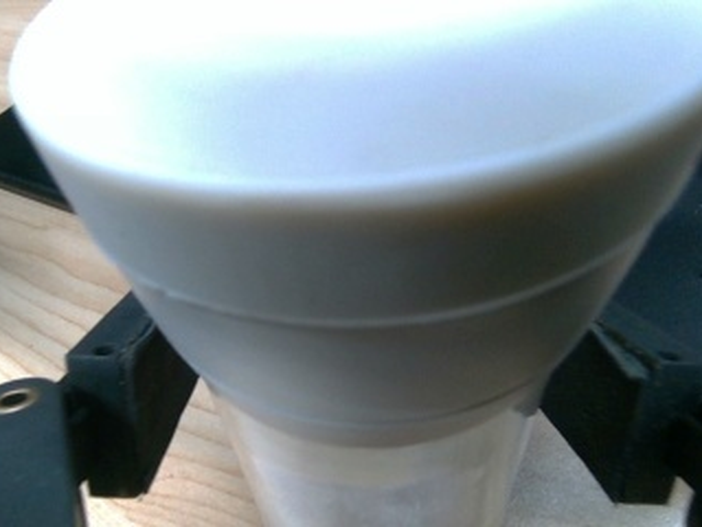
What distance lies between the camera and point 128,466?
66 millimetres

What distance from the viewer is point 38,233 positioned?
7.61 inches

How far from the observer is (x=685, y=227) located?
163 mm

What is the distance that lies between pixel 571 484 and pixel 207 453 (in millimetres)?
93

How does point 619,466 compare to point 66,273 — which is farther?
point 66,273

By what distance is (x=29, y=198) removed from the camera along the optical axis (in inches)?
8.30

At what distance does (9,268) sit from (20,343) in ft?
0.141

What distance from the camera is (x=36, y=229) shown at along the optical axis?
196mm

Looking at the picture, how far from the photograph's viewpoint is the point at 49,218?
0.199 metres

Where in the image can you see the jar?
(378, 273)

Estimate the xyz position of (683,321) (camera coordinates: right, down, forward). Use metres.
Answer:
(0.092, 0.016, 0.139)

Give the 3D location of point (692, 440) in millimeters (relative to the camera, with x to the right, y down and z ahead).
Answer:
(43, 23, 64)

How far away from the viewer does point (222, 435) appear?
12.9 cm

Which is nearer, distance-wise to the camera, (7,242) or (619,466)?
(619,466)

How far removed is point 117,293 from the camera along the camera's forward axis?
0.166 meters

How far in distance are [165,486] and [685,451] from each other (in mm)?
112
